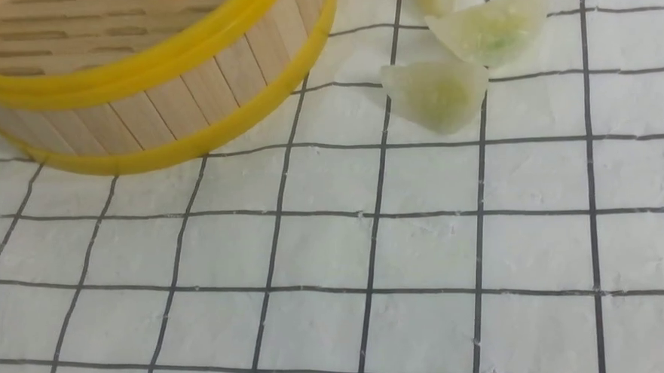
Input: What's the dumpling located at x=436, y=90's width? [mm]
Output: 33 millimeters
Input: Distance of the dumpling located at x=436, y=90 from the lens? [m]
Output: 0.331 meters
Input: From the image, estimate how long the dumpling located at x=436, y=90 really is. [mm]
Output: 46 millimeters
